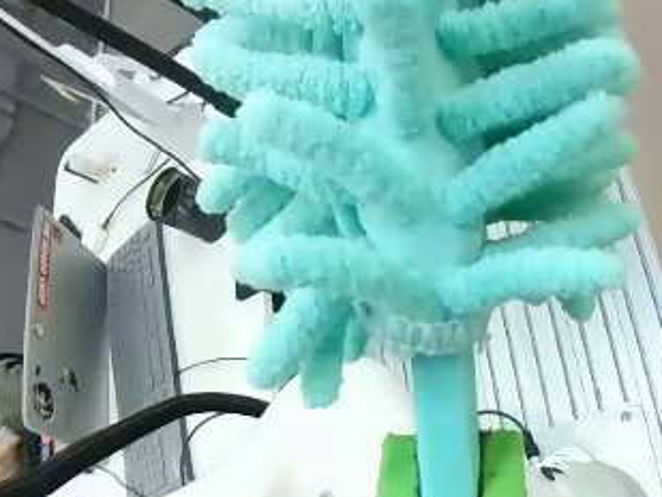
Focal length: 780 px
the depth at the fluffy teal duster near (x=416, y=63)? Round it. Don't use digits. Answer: four inches
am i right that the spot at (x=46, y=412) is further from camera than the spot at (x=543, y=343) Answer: yes
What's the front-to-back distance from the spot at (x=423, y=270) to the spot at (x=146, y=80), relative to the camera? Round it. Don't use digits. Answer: fifty inches
